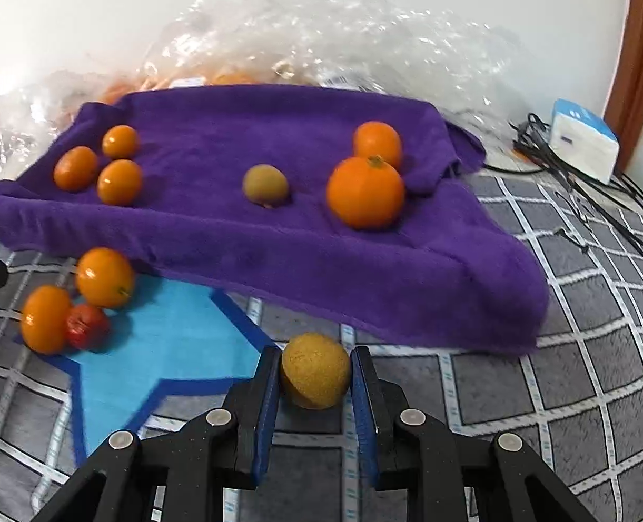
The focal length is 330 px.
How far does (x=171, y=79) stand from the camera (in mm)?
322

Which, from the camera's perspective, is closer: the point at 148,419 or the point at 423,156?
the point at 148,419

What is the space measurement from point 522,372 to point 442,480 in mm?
98

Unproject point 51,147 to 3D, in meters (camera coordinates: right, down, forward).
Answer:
(-0.251, -0.110, 0.211)

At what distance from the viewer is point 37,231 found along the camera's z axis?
0.510 feet

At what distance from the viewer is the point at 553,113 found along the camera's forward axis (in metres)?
0.299

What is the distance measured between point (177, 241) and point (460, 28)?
35.2cm

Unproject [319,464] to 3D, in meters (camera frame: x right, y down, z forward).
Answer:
(0.000, 0.073, 0.101)

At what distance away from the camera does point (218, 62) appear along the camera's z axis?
12.95 inches

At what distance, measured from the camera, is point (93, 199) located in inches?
7.92

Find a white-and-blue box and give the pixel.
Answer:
(583, 139)

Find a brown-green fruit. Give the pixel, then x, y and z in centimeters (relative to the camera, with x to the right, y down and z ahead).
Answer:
(265,184), at (-3.2, -4.4, 18.3)

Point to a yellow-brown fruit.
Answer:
[315, 377]

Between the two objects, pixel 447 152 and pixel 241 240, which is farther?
pixel 447 152

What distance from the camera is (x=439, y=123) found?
0.751 feet

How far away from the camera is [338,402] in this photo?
12.0cm

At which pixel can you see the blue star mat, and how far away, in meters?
(162, 337), 0.135 meters

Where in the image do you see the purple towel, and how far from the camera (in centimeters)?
(257,242), 13.0 centimeters

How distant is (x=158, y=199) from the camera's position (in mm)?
198

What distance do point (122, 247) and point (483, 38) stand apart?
0.383 meters

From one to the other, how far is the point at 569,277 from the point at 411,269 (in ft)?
0.409

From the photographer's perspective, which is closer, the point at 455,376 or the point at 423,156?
the point at 455,376

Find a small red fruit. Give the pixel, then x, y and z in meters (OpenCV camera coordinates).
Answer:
(86, 326), at (-0.108, 0.029, 0.118)
